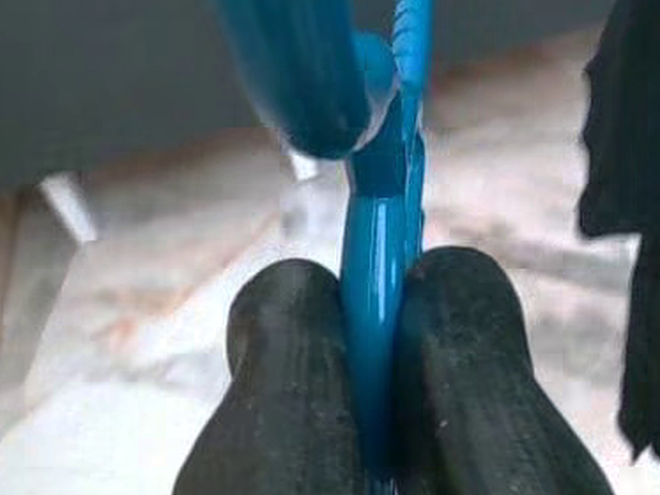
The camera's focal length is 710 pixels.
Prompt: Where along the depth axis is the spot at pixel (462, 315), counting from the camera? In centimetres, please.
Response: around 7.8 centimetres

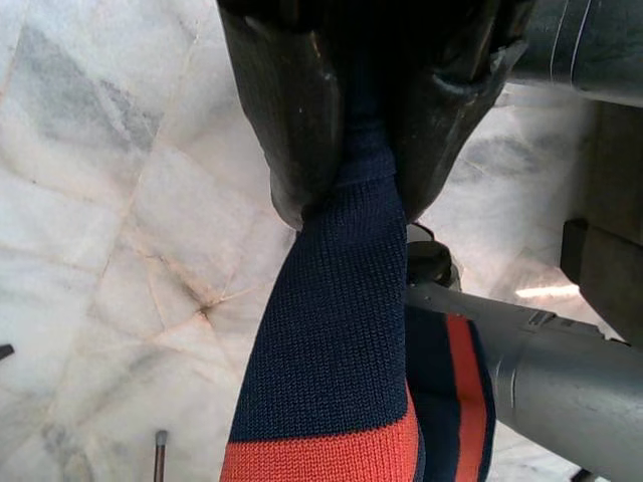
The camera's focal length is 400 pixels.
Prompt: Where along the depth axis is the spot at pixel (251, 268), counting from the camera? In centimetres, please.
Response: around 83.1 centimetres

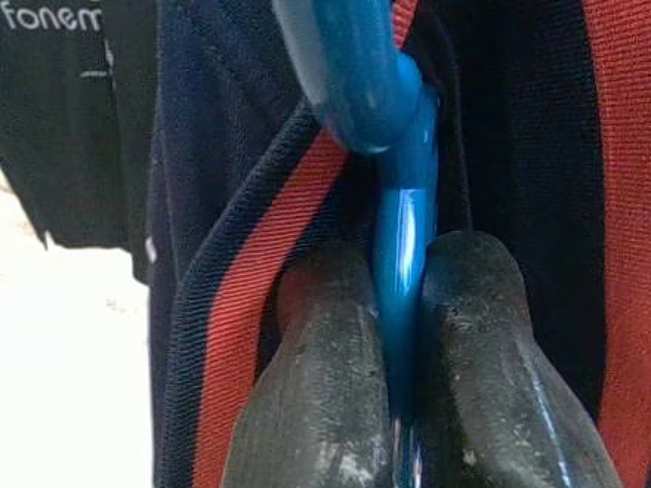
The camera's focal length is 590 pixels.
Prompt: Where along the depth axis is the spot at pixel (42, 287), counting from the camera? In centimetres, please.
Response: around 111.7 centimetres

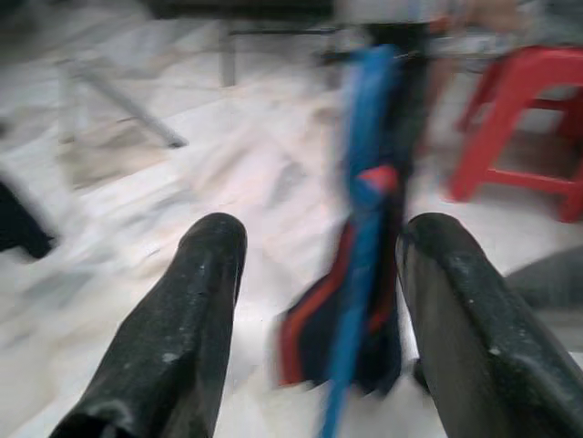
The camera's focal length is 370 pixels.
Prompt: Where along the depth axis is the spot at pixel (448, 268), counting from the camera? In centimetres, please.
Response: around 7.4 centimetres

